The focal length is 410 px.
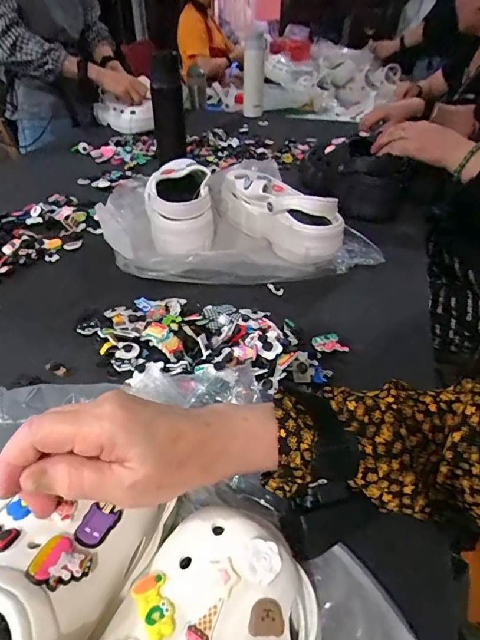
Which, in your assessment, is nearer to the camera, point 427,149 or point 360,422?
point 360,422

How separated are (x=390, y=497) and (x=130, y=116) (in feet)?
4.00

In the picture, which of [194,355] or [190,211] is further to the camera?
[190,211]

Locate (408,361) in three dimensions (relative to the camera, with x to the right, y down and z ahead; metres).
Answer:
(0.408, 0.101, 0.985)

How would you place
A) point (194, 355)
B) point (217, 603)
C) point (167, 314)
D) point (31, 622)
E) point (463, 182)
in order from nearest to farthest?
point (31, 622) → point (217, 603) → point (194, 355) → point (167, 314) → point (463, 182)

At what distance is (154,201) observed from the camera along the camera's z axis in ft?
1.99

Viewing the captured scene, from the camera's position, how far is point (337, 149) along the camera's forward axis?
2.684 ft

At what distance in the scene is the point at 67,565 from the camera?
8.36 inches

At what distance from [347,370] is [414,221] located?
0.41 m

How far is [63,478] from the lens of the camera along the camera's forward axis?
0.22 meters

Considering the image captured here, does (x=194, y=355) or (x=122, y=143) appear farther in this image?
(x=122, y=143)

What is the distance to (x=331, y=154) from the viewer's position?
83.4cm

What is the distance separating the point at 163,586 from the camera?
0.718 feet

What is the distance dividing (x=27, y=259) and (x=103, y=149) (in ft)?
1.84

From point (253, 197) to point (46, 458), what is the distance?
517 millimetres

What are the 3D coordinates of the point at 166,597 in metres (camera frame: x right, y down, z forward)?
(-0.038, 0.145, 0.212)

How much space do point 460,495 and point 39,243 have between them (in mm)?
655

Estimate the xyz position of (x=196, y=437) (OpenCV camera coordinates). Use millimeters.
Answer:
(-26, 70, 241)

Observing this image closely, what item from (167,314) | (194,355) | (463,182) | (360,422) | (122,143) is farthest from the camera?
(122,143)

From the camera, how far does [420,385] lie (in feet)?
3.32

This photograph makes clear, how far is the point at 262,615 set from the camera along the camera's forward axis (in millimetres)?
211

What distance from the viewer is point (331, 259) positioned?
60.4 centimetres

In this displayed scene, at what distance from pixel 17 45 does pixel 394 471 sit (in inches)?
51.22
